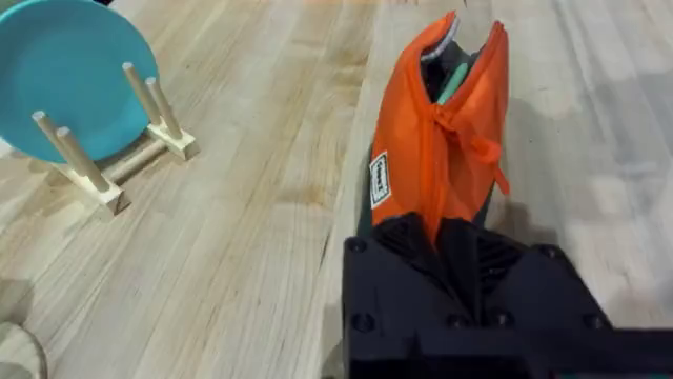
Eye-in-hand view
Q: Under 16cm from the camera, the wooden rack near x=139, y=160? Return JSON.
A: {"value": false}
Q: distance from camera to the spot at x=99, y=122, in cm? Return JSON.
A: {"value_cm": 28.7}
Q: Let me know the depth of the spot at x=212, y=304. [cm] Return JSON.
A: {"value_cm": 24.6}
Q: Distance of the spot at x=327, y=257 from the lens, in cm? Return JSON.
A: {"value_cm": 26.8}
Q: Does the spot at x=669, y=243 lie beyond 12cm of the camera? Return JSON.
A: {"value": true}
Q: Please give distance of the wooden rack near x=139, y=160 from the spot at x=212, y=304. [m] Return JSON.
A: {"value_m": 0.137}
